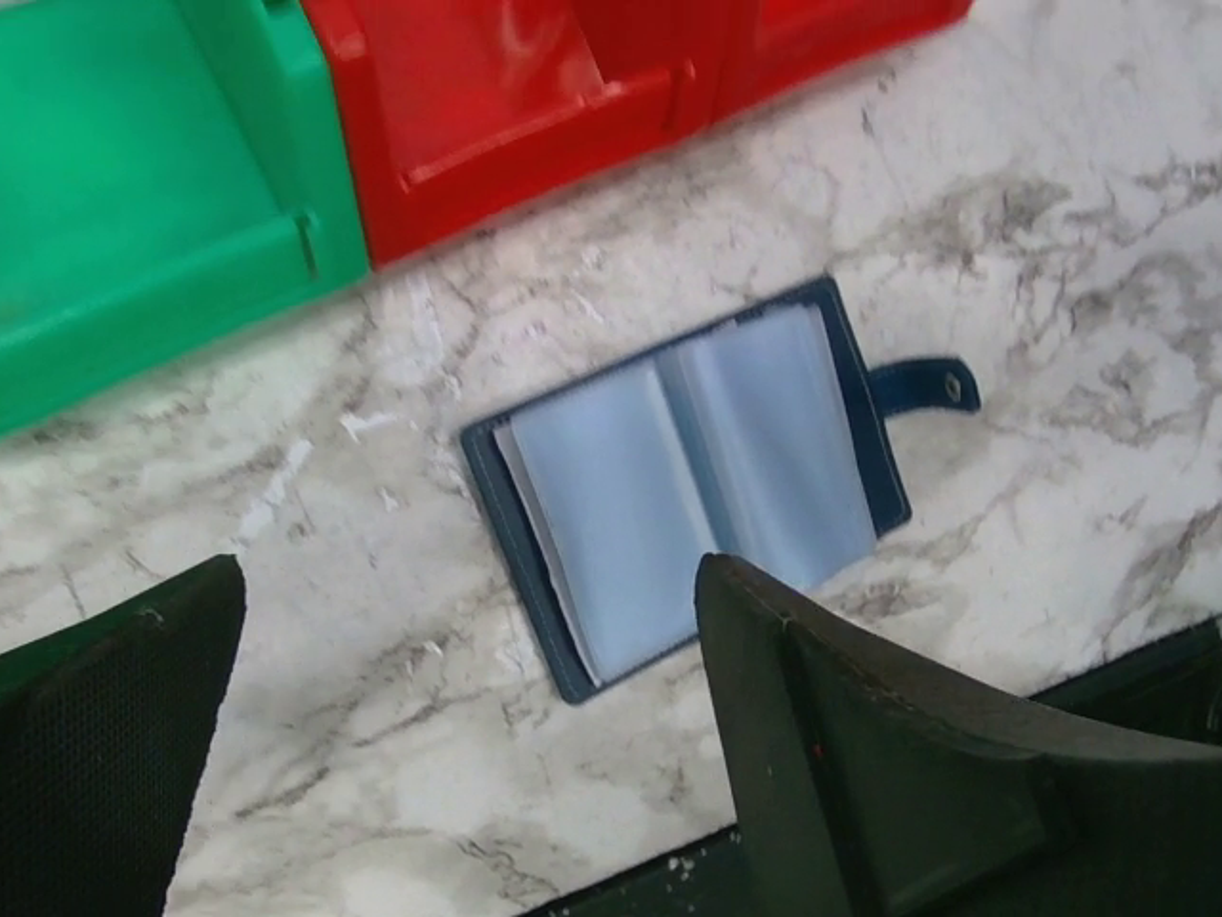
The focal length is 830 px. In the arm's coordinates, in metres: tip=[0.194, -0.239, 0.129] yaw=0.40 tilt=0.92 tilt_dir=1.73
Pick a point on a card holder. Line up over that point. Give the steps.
Card holder: at (707, 449)
Spot straight below the gripper: (365, 530)
Gap right in the picture ≈ 0.117 m
Gap up in the picture ≈ 0.027 m
Picture right, in the arm's axes = (cos(yaw), sin(yaw)) = (cos(0.40), sin(0.40)) = (0.921, 0.389)
Picture up, in the arm's axes = (-sin(yaw), cos(yaw)) = (-0.389, 0.921)
Move = gap right * picture right + gap up * picture up = 0.117 * (0.921, 0.389) + 0.027 * (-0.389, 0.921) = (0.097, 0.070) m
New position = tip + move = (0.194, -0.239) + (0.097, 0.070) = (0.291, -0.169) m
Length of the move = sqrt(0.097^2 + 0.070^2) = 0.120 m
Already lined up (within 0.02 m)? 0.120 >= 0.02, so no
